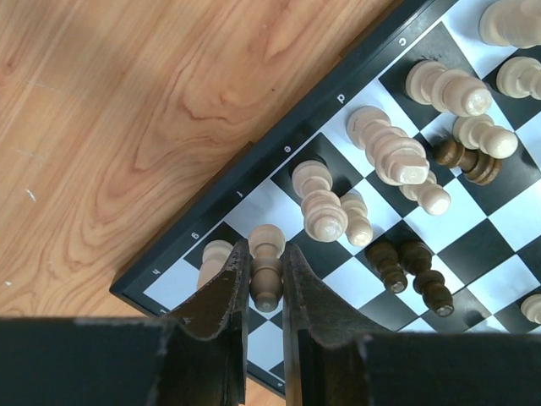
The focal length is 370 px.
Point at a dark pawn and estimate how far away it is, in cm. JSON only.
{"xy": [416, 255], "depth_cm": 18.2}
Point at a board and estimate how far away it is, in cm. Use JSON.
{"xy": [525, 238], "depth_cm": 19.3}
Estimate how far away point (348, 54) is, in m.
0.15
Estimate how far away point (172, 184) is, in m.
0.19
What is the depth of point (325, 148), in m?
0.17
